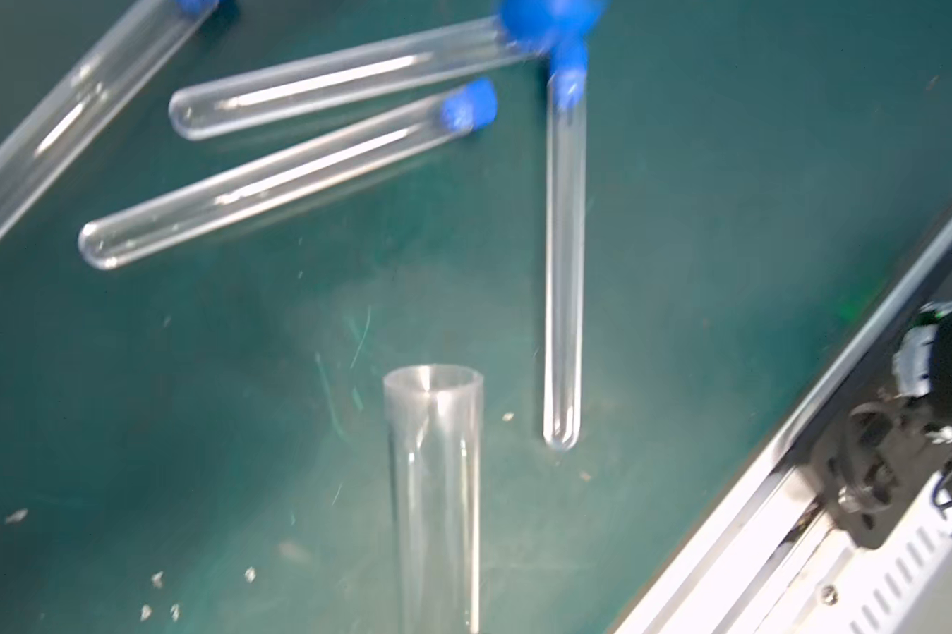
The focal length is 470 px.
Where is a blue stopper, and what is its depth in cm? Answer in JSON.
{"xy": [468, 106], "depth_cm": 19.1}
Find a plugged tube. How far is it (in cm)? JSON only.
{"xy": [233, 104], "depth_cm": 17.5}
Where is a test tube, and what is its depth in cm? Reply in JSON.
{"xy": [163, 18], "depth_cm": 16.9}
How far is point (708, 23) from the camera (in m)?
0.230
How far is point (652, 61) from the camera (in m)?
0.222
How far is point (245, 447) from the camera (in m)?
0.177
